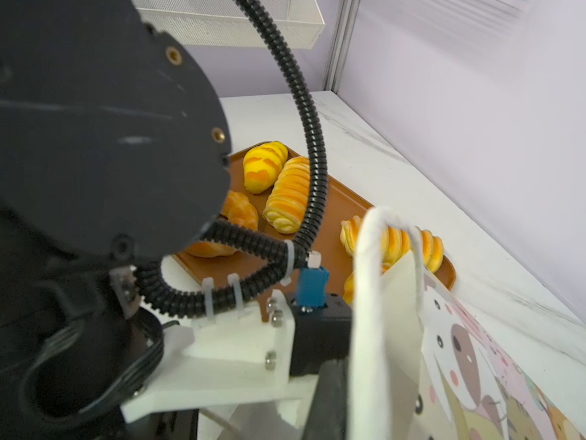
Query: farther from camera: the surface at column 519, row 309 or the surface at column 202, row 79? Answer in a sentence.
Result: I'd go with the surface at column 519, row 309.
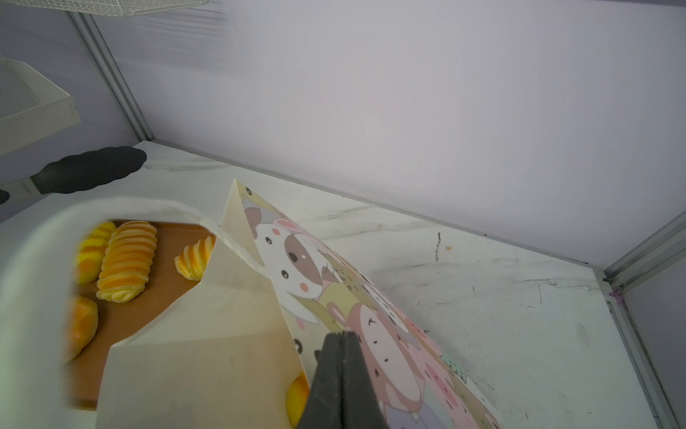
Query: farther from camera: the surface at column 549, row 286 or the surface at column 185, row 75? Answer in a sentence.
Result: I'd go with the surface at column 185, row 75.
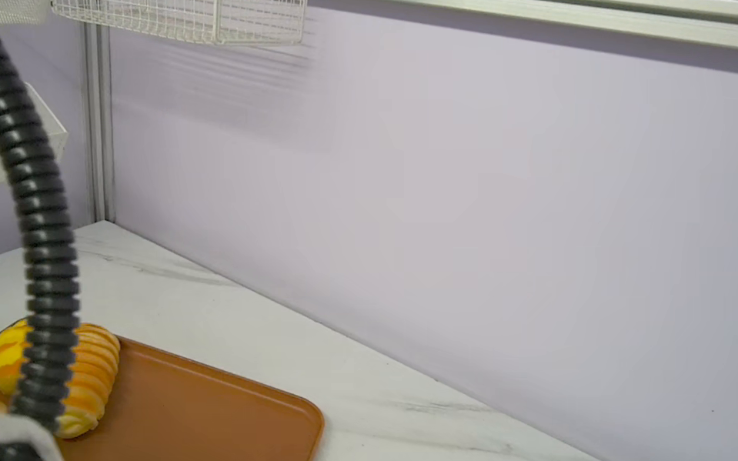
Query: farther from camera: the surface at column 609, row 186 or the surface at column 345, row 165? Answer in a sentence.
Result: I'd go with the surface at column 345, row 165.
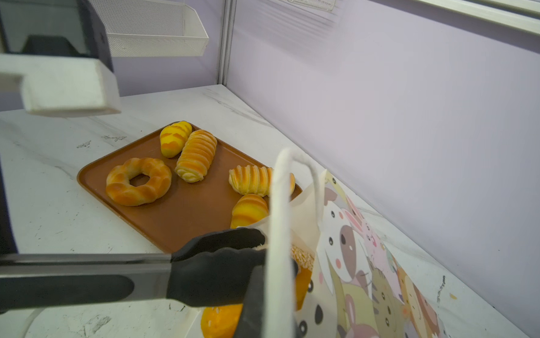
Query: farther from camera: the surface at column 79, row 5 or the surface at column 232, row 53? Answer in a sentence.
Result: I'd go with the surface at column 232, row 53.
